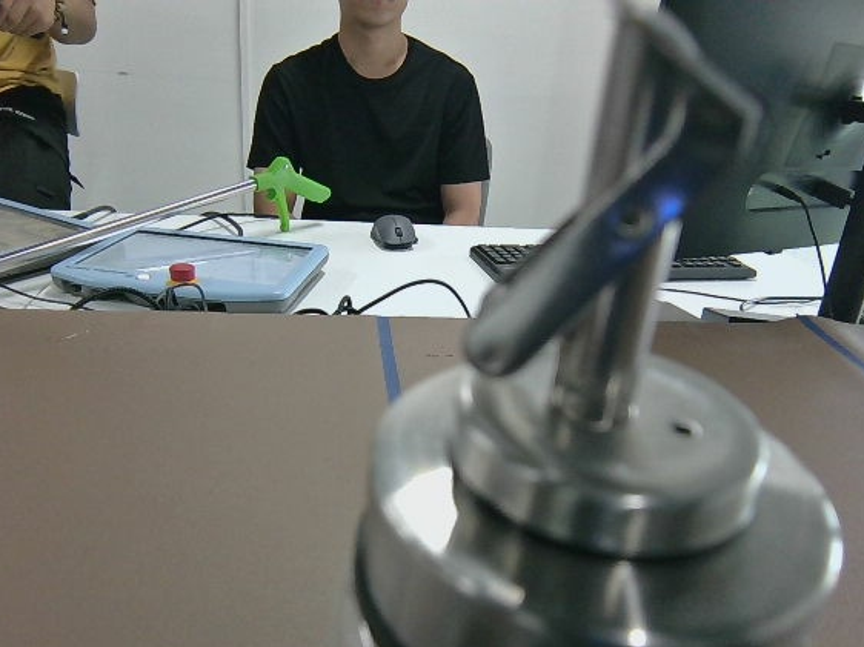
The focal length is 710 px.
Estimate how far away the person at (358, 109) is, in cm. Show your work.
Actual size ≈ 45.7 cm
Opposite edges: (257, 106), (482, 114)
Size in the image = √((482 - 257)² + (114 - 106)²) = 225 px
Distance = focal length × actual size / size in the image = 710 × 45.7 / 225 = 144.2 cm
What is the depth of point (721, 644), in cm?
11.4
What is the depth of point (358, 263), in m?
1.058
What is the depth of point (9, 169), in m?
1.342
